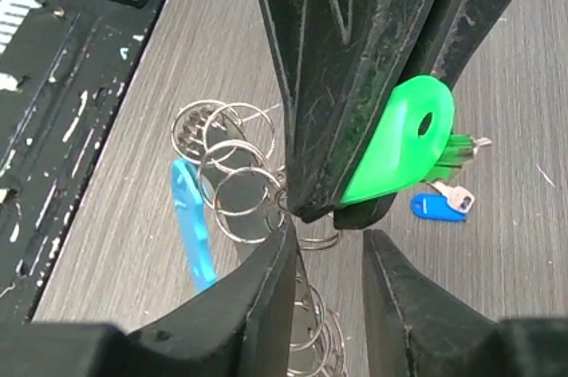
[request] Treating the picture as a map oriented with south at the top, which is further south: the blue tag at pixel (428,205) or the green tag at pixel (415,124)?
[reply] the green tag
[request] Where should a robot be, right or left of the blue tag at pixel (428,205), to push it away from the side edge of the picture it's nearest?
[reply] right
